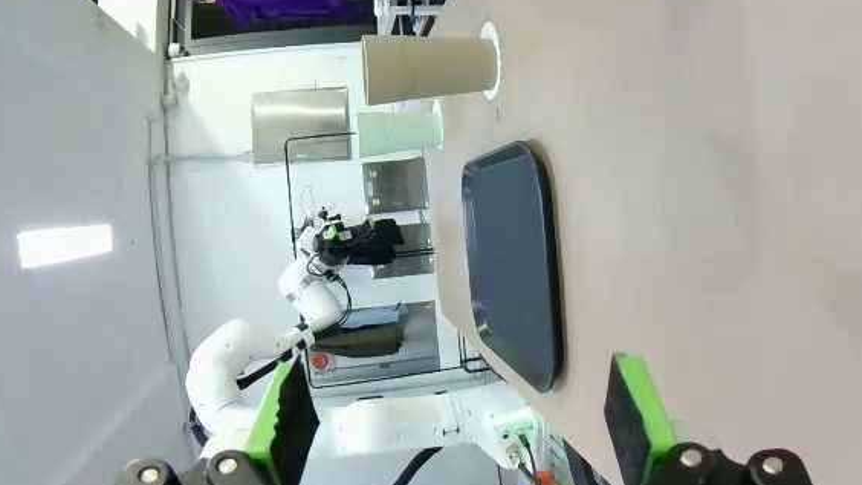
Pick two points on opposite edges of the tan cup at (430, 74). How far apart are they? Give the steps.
Physical span ≈ 7.1 cm
Endpoints: (430, 39), (430, 97)
Span in pixels = 97 - 39 = 58 px
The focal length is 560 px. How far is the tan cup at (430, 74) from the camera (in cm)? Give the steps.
Distance from the camera = focal length · physical span / span in pixels = 560 · 7.1 / 58 = 68.6 cm
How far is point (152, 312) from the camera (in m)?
3.624
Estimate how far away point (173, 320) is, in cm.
396.5
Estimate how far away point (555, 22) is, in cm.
47.1
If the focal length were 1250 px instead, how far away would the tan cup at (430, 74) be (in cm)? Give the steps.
Distance from the camera = focal length · physical span / span in pixels = 1250 · 7.1 / 58 = 153.0 cm
